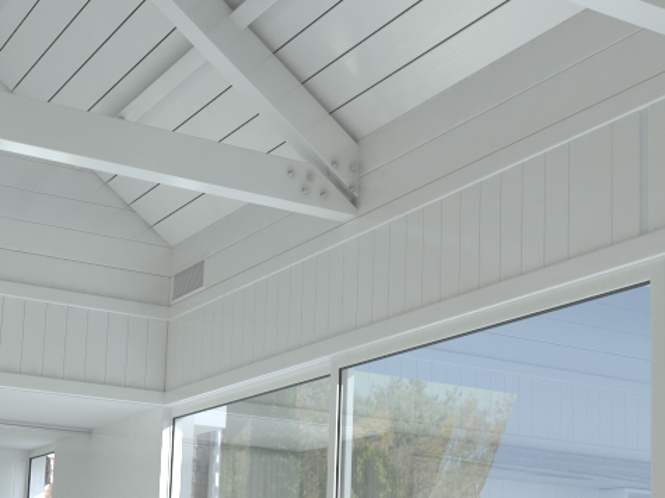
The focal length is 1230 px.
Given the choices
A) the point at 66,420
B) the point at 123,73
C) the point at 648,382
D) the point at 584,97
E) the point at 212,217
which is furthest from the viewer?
the point at 66,420

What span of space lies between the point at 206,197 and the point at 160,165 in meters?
1.82

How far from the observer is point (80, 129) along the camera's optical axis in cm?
548

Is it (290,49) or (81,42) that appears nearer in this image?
(290,49)

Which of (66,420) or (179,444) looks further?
(66,420)

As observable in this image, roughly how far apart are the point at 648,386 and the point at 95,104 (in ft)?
14.2

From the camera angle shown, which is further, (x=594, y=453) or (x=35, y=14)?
(x=35, y=14)

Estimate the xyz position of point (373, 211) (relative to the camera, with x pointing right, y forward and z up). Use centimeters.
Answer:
(19, 601, 17)

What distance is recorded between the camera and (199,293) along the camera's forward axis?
763 cm

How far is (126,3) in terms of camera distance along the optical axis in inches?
257

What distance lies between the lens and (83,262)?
25.6 feet

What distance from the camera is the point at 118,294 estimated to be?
7873 millimetres

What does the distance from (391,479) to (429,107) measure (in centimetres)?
170

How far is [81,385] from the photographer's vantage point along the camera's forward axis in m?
7.58

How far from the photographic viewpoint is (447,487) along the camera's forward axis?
5165 millimetres

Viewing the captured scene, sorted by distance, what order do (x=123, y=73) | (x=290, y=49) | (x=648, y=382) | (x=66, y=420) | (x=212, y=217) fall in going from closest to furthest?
(x=648, y=382)
(x=290, y=49)
(x=123, y=73)
(x=212, y=217)
(x=66, y=420)

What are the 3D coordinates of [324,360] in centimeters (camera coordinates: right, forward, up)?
(-4, 622, -56)

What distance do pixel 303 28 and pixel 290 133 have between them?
1.64 ft

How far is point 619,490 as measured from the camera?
4.31 m

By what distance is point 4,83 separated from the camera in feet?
25.6

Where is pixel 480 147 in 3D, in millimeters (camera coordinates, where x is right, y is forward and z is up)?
(624, 5354, 419)

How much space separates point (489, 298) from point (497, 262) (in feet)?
0.50

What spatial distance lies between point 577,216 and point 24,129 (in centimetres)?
234
